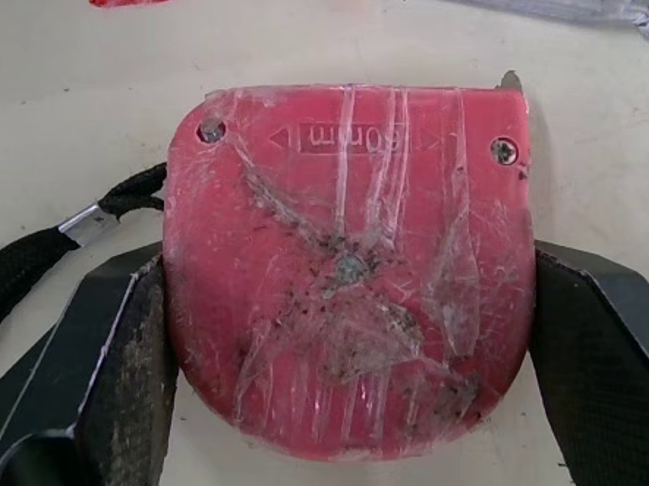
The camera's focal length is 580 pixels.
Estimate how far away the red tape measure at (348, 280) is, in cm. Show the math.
Real span ~ 5.5 cm
Edges: (348, 85), (348, 455)
Apparent span = 455 - 85 = 370 px
Distance = focal length * real span / apparent span = 580 * 5.5 / 370 = 8.6 cm
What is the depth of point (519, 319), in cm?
8.5
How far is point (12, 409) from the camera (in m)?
0.059
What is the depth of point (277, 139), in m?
0.089
